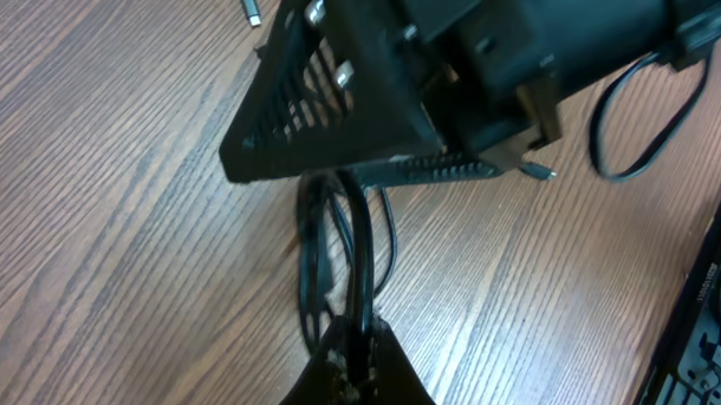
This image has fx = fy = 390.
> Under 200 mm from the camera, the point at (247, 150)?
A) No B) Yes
B
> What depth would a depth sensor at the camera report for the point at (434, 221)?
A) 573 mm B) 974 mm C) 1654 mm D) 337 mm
D
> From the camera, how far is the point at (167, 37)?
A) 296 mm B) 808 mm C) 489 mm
A
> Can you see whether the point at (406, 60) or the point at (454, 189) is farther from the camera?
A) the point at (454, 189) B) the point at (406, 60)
A
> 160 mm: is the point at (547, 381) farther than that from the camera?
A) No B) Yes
B
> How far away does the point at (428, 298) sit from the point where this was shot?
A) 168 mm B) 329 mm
B
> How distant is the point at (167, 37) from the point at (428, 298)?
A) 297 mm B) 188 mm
A
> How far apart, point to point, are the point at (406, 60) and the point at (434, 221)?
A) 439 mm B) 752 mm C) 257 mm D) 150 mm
C
